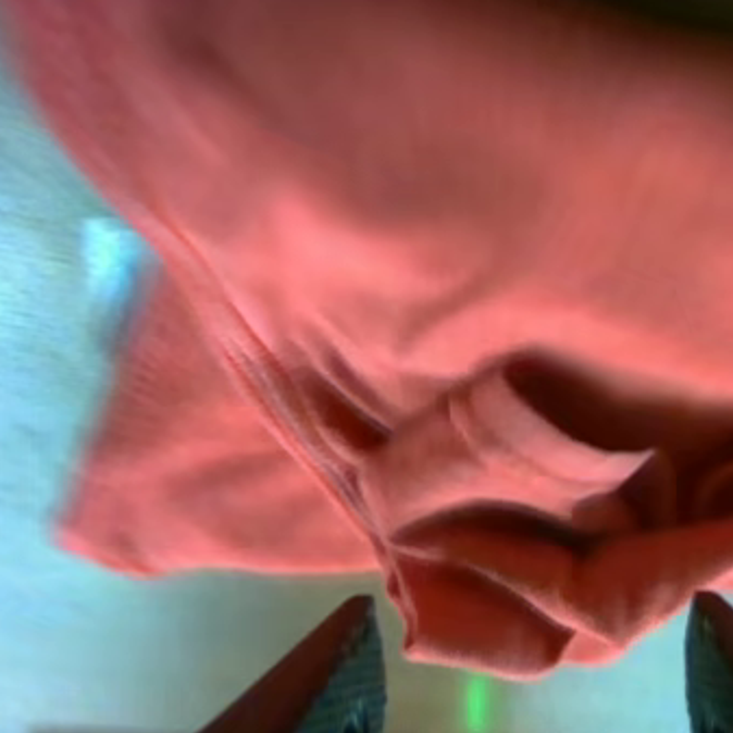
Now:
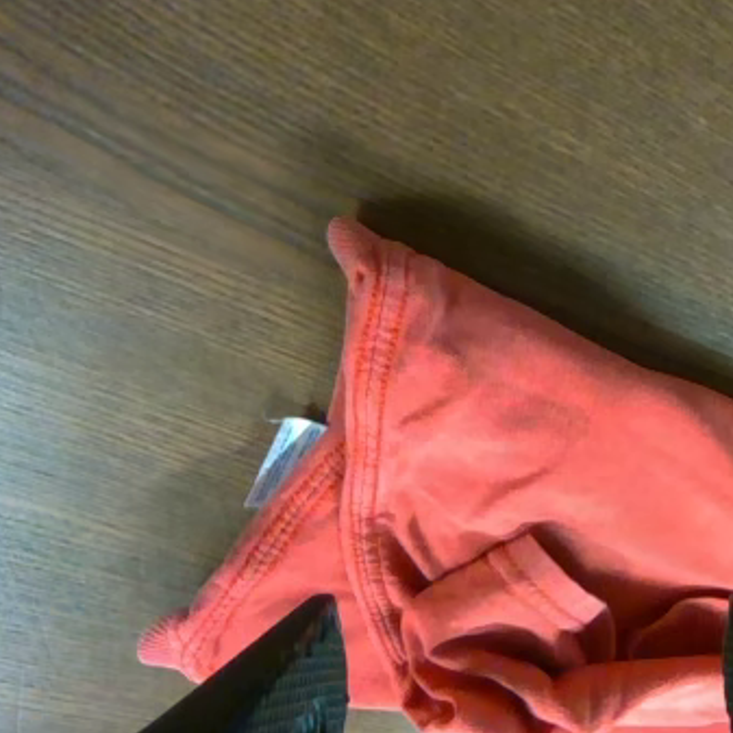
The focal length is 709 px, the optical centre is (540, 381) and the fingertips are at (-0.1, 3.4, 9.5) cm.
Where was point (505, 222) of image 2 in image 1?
out of view
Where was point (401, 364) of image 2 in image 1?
[135, 120]
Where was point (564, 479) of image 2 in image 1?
[532, 283]
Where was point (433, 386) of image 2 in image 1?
[225, 155]
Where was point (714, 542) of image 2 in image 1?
out of view
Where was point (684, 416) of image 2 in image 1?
out of view
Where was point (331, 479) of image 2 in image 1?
[179, 313]
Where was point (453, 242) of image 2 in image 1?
out of view
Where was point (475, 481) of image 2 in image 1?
[380, 303]
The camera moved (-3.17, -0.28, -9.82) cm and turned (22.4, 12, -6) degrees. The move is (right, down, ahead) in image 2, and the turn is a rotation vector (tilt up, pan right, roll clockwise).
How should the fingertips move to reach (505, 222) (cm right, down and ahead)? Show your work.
Match in image 1: out of view, so can't triangulate
Depth ≈ 20.3 cm
Right of the camera = (x − centre x) × depth ÷ focal length = (505 − 540) × 20.3 ÷ 709 = -1.0 cm
Down from the camera = (y − centre y) × depth ÷ focal length = (222 − 381) × 20.3 ÷ 709 = -4.6 cm
Offset = (right, down, depth) − fingertips = (-1.0, -4.6, 20.3) − (-0.1, 3.4, 9.5) = (-0.9, -8.0, 10.8) cm
Between the fingers? no
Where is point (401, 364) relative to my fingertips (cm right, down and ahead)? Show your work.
Match in image 1: (135, 120)
Lens distortion: small
With the camera's turn undone = (135, 120) rotated by (-22.4, -12, 6) degrees = (-29, 342)
Shift in x = -29 − 401 = -430 px
Pixels from centre = -29 − 540 = -569 px
Depth = (focal length × move right − pixels from centre × move ahead) ÷ shift = (709 × (-3.17) − (-569) × (-9.82)) ÷ (-430) = (-2247.53 − 5587.58) ÷ (-430) = -7835.11 ÷ (-430) = 18.2 cm
Right of the camera = (x − centre x) × depth ÷ focal length = (401 − 540) × 18.2 ÷ 709 = -3.6 cm
Down from the camera = (y − centre y) × depth ÷ focal length = (364 − 381) × 18.2 ÷ 709 = -0.4 cm
Offset = (right, down, depth) − fingertips = (-3.6, -0.4, 18.2) − (-0.1, 3.4, 9.5) = (-3.5, -3.8, 8.7) cm
Between the fingers? no
